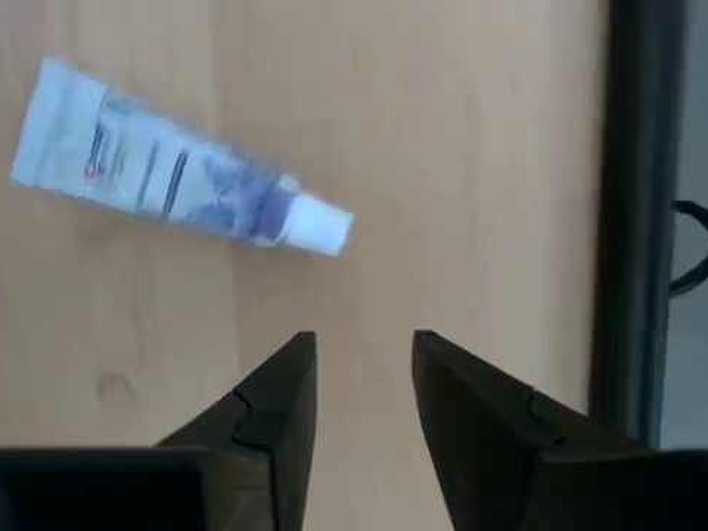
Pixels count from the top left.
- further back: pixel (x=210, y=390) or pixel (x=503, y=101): pixel (x=503, y=101)
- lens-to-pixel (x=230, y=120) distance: 151 mm
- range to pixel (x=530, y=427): 65 mm
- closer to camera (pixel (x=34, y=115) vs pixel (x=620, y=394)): pixel (x=34, y=115)
